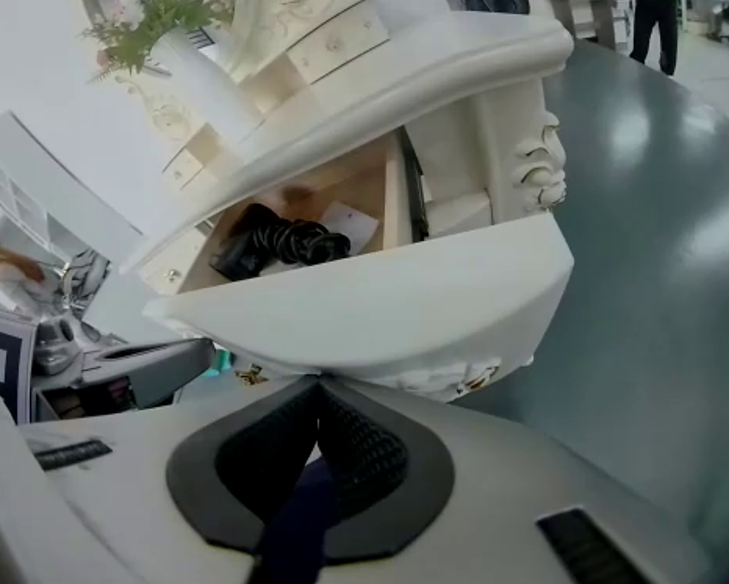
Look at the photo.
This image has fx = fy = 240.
Which is at less depth: pixel (208, 238) or pixel (116, 351)? Tell me briefly.
Pixel (116, 351) is closer.
How much farther off is pixel (166, 68) than pixel (204, 345)? Tell me briefly.
Estimated 1.4 in.
Ranking pixel (199, 144) and pixel (207, 68) by distance from the camera, which comes out farther? Tell me briefly.
pixel (199, 144)
At what distance from the camera does pixel (208, 345) appear? Tell me briefly.
Approximately 6.5 in.
